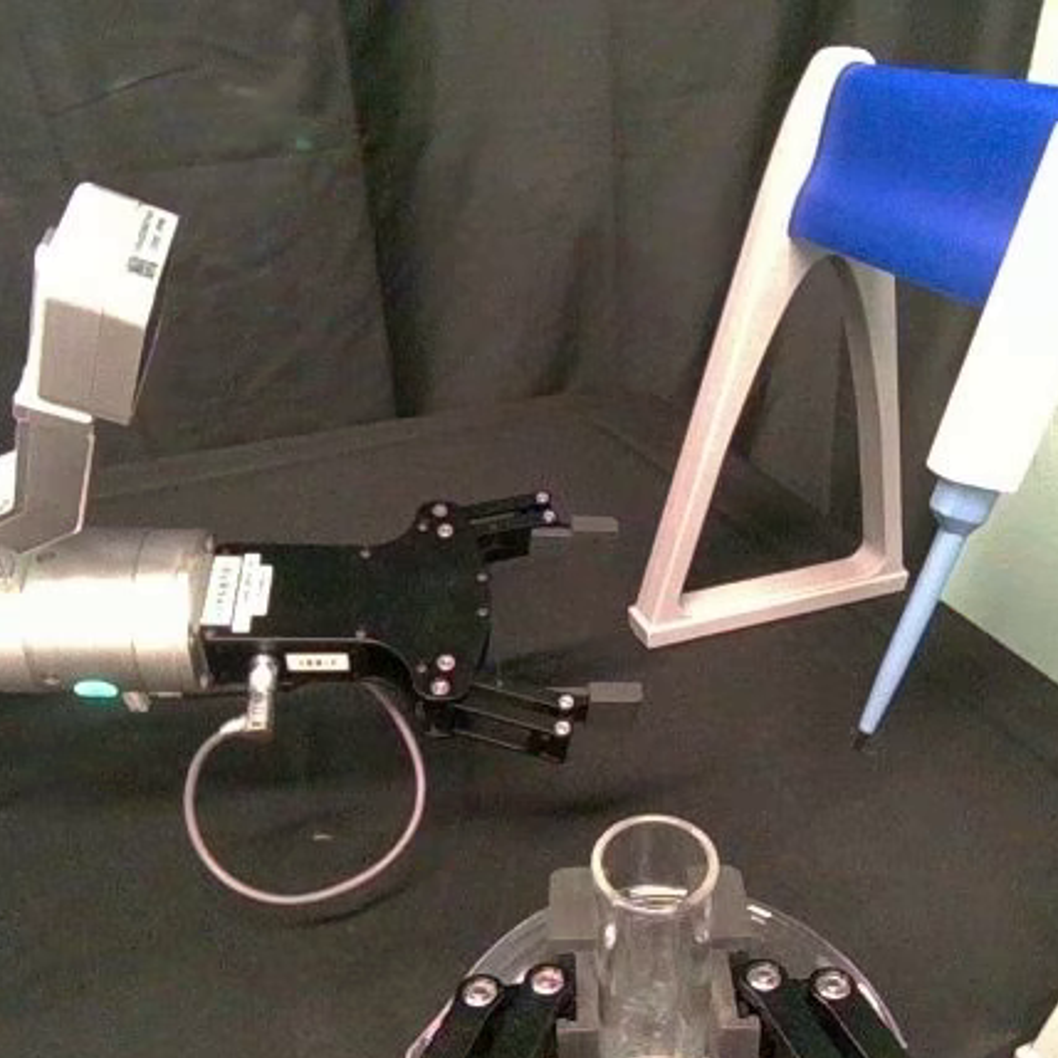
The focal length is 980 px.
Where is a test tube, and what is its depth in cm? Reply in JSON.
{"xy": [653, 863], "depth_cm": 15.0}
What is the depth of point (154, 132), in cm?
60.0
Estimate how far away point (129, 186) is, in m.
0.613
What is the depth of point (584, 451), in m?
0.714
